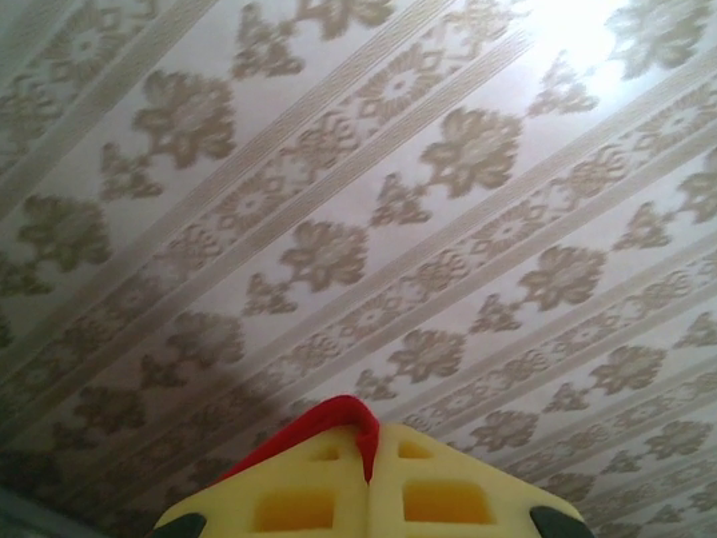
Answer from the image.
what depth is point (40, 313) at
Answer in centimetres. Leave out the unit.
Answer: 42.6
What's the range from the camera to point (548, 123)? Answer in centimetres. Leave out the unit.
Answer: 35.2
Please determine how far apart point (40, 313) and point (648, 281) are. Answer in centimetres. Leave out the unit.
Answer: 50.5
